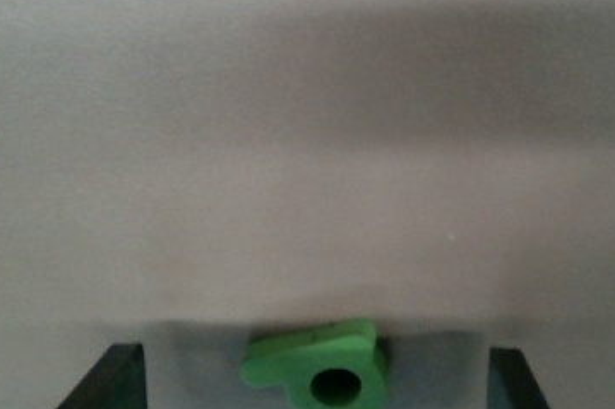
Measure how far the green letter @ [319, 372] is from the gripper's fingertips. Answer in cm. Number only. 1.2
